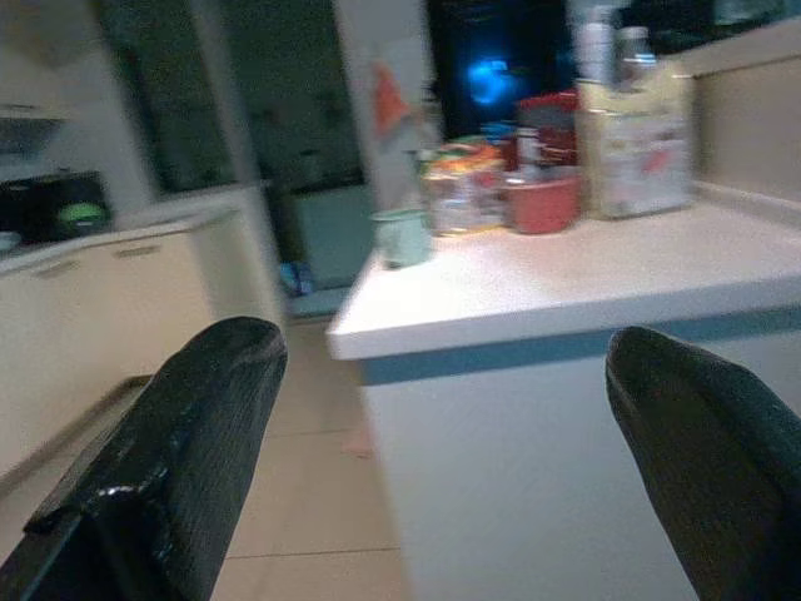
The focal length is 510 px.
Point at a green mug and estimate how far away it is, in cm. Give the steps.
Pixel: (402, 231)
Opposite edges: (376, 242), (428, 232)
Span in pixels = √((428 − 376)² + (242 − 232)²) = 53 px
Real span ≈ 7.5 cm
Distance from the camera = focal length × real span ÷ span in pixels = 510 × 7.5 ÷ 53 = 72.2 cm
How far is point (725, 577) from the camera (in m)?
0.068
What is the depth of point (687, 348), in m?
0.083
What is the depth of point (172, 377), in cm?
7.4
